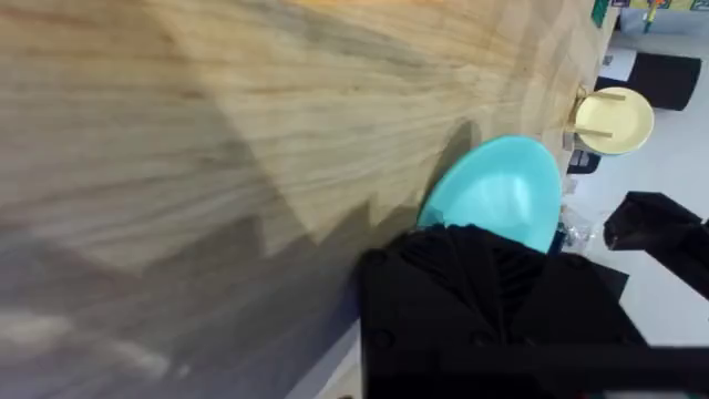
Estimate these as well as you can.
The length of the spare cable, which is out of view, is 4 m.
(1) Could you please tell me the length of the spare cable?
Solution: 4 m
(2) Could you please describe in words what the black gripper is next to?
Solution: The black gripper is next to a turquoise, plate-like object at the wooden surface.
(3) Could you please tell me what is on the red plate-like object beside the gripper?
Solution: The plate-like object beside the gripper is actually turquoise, not red.
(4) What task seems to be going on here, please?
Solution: Possibly picking up or placing a dish
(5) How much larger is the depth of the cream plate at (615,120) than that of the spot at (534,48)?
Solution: 371 mm
